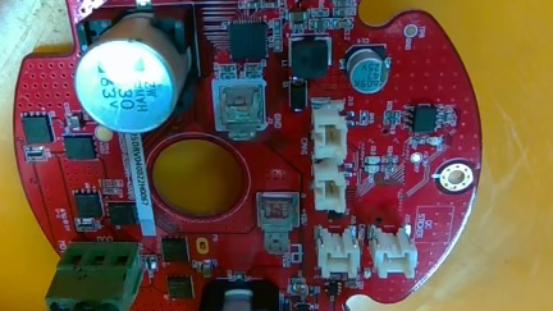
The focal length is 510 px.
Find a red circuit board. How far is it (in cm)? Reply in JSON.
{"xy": [419, 62], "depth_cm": 8.8}
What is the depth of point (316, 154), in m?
0.089
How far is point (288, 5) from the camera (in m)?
0.085
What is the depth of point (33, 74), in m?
0.094
